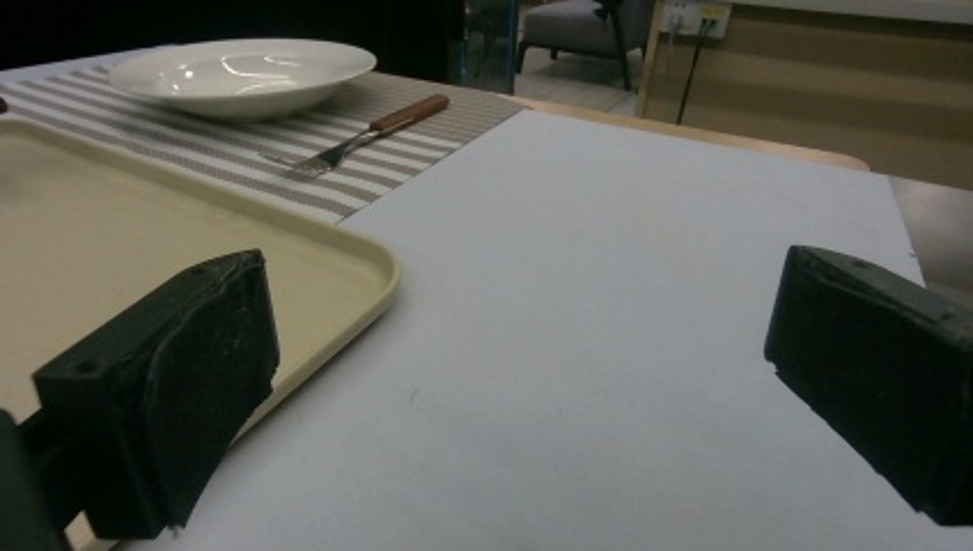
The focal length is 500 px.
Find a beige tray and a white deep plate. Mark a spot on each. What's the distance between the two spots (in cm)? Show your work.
Beige tray: at (113, 221), depth: about 26.9 cm
White deep plate: at (251, 79), depth: about 48.5 cm
Offset in the image plane: about 16.5 cm
Depth offset = 48.5 - 26.9 = 21.6 cm
Straight-line distance = sqrt(offset in the image plane^2 + depth offset^2) = sqrt(16.5^2 + 21.6^2) = 27.2 cm
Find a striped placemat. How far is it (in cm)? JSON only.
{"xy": [72, 99], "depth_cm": 44.7}
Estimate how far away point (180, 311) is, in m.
0.064
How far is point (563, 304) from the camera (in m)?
0.226
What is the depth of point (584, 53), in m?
3.206
